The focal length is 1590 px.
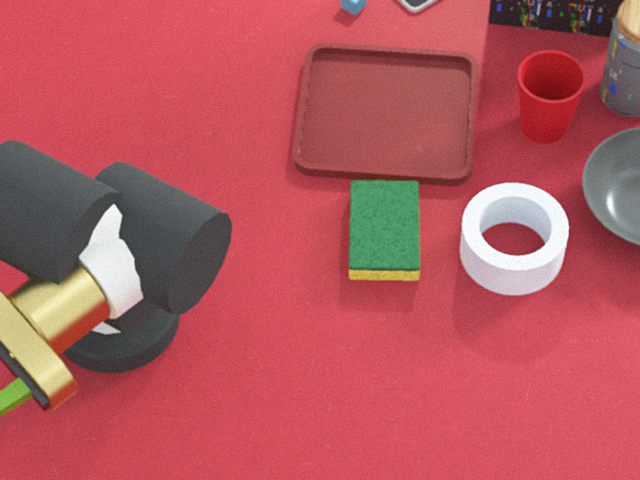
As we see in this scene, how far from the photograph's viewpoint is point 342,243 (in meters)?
1.69

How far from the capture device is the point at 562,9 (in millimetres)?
1820

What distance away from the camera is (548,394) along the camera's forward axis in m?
1.58

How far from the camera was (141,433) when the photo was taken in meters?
1.56

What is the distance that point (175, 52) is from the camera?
6.044 ft

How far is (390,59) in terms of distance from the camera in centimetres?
182.8

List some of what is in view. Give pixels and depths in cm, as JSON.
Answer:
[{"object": "sponge", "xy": [384, 230], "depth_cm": 166.8}]

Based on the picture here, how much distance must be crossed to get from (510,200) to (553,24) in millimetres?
281

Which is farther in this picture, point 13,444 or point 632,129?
point 632,129

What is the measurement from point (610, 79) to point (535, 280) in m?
0.26

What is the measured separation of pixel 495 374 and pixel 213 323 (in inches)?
11.51

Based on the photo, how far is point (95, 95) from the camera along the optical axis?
1808 mm

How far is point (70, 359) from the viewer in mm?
1605

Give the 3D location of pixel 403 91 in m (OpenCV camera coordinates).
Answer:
(0.094, -0.168, 1.801)

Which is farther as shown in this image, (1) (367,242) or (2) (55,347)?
(1) (367,242)

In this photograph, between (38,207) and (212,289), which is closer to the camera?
(38,207)

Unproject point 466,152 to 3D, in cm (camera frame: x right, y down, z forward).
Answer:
(16.1, -9.6, 175.1)

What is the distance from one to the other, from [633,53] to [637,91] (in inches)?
2.36
